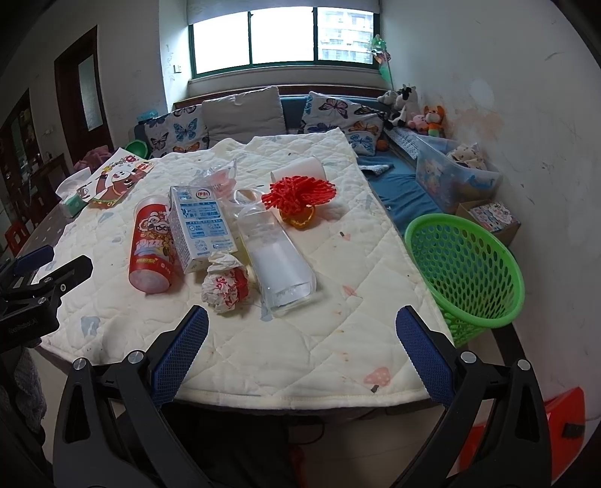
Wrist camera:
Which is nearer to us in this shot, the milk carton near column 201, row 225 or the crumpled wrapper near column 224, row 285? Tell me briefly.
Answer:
Looks like the crumpled wrapper.
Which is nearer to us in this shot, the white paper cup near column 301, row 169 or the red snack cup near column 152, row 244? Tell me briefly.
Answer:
Looks like the red snack cup.
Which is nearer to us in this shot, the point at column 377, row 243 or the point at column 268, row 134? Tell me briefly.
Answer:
Looks like the point at column 377, row 243.
